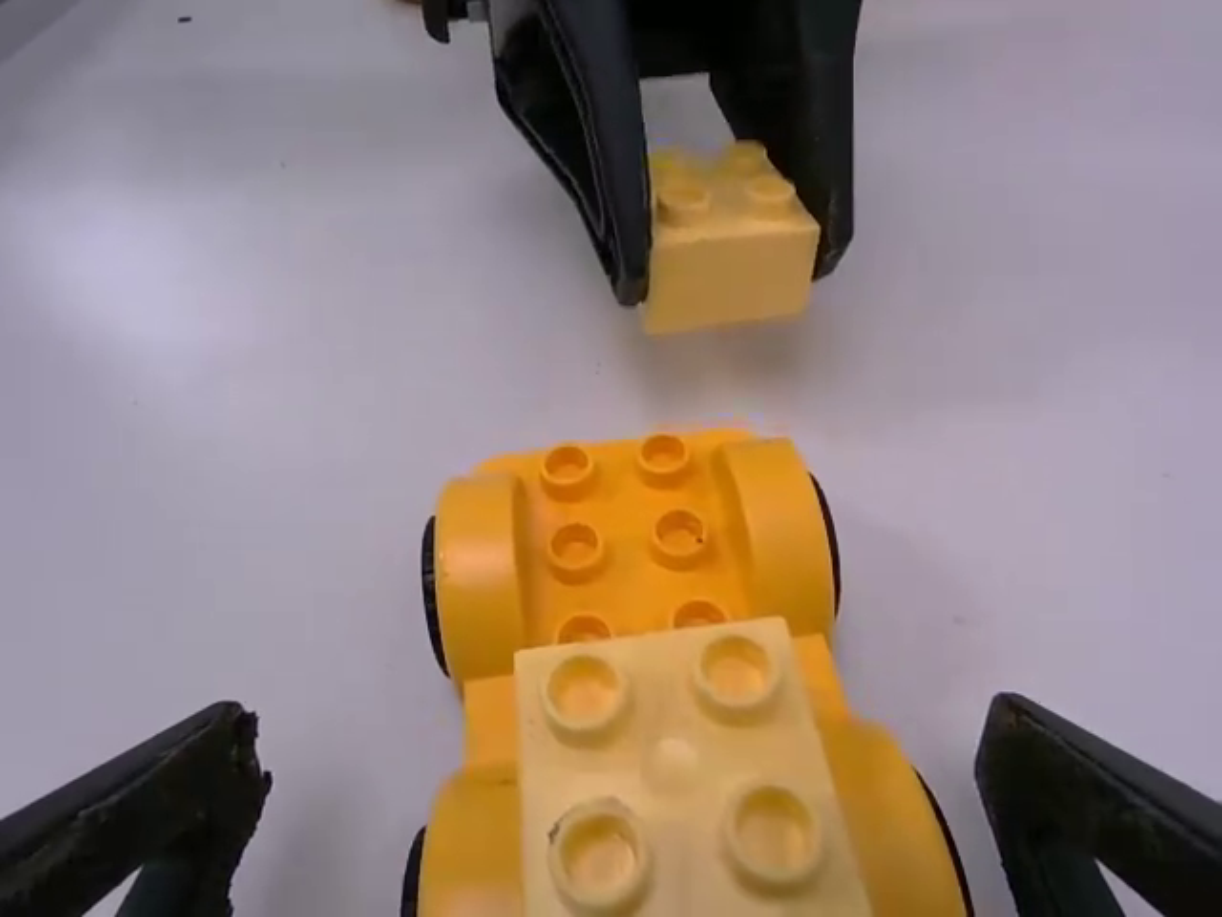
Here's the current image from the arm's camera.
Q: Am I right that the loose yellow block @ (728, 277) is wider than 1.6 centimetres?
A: yes
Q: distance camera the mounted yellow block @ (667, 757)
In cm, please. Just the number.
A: 7.6
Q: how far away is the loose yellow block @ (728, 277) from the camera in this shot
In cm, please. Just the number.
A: 13.8
